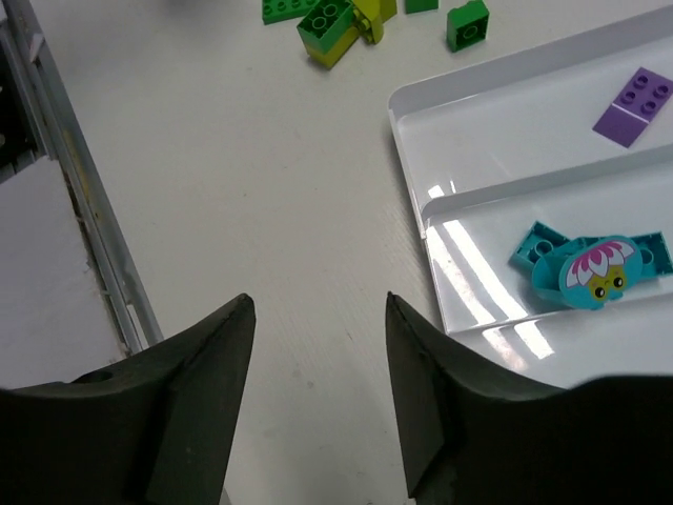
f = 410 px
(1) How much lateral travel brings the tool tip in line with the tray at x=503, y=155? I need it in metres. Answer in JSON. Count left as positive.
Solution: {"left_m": -0.148}
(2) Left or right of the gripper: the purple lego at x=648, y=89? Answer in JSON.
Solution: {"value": "right"}
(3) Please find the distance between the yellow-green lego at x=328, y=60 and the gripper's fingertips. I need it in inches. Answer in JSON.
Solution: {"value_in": 13.1}
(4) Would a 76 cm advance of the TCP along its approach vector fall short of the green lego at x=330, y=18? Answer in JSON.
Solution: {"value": false}
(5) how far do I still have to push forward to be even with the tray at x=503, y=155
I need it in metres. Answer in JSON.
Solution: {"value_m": 0.212}
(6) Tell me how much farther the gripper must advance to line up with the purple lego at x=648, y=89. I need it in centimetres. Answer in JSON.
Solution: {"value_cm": 22.6}
